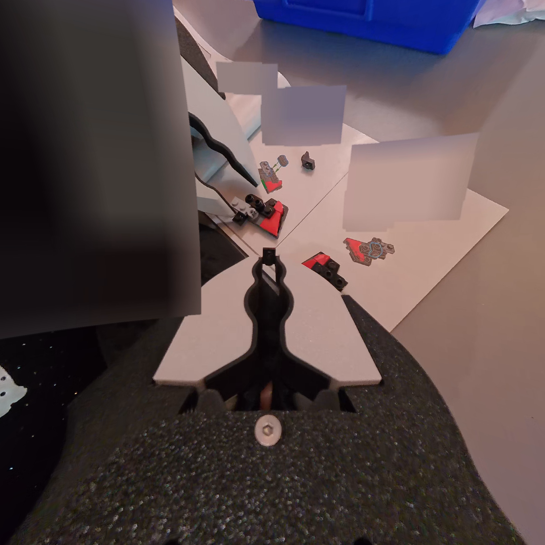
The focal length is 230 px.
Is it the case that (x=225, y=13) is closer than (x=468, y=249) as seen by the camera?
No

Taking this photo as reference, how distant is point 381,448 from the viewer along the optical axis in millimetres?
47

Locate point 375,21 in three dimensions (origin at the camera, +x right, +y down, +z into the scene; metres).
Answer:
(0.077, -0.187, 0.170)

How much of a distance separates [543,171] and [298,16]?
0.228 m

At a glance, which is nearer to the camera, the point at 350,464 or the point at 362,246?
the point at 350,464

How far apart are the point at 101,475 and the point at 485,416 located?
0.163 meters

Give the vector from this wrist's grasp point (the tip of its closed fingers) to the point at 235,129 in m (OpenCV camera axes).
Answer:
(-0.023, -0.086, 0.009)

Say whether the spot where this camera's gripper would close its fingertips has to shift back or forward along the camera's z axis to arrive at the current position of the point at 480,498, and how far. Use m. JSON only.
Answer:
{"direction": "back", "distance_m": 0.100}

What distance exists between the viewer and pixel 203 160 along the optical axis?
0.199 metres

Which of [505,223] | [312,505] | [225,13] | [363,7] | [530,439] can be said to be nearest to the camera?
[312,505]

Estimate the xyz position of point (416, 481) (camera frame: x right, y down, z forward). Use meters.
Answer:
(0.027, 0.039, 0.043)

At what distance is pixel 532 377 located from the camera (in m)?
0.115

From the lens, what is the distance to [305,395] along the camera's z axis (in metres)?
0.073

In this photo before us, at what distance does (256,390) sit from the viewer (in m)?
0.131

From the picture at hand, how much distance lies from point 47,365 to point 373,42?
345 mm

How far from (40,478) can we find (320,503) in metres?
0.177

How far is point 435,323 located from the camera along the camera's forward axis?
0.433 ft

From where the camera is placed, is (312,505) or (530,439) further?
(530,439)

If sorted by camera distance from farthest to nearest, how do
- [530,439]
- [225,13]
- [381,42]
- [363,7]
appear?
[225,13] → [381,42] → [363,7] → [530,439]

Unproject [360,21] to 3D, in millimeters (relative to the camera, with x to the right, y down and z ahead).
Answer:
(68, -195, 178)

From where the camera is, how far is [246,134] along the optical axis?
19.5 cm

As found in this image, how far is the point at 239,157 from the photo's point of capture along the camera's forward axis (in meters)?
0.157

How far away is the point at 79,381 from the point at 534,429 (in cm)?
26.5

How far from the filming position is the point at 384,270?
0.479 feet

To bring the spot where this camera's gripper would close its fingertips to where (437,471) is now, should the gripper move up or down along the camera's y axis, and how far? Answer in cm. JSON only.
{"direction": "down", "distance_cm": 4.8}

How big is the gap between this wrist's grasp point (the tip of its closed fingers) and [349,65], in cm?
18.5

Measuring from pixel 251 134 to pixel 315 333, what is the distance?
188mm
